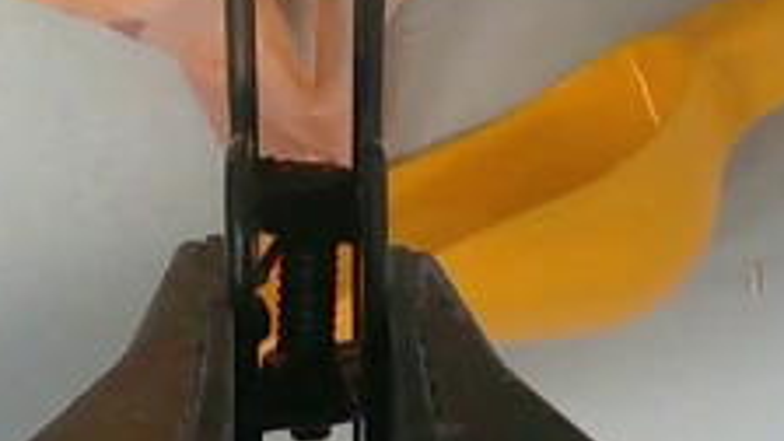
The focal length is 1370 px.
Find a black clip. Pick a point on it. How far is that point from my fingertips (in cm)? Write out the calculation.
Where the fingertips would meet: at (323, 280), depth ≈ 14.9 cm
Black clip: at (299, 218), depth ≈ 13.7 cm
Ahead = object depth - fingertip depth = 13.7 - 14.9 = -1.2 cm
Right of the fingertips ≈ -0.2 cm
Down from the fingertips ≈ -0.8 cm
Total distance = √(ahead² + right² + down²) = √((-1.2)² + (-0.2)² + (-0.8)²) = 1.5 cm
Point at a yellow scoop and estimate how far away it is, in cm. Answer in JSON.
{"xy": [565, 218], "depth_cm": 25.6}
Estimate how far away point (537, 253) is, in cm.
25.8
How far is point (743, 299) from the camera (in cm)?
31.2
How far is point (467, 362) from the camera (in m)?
0.108
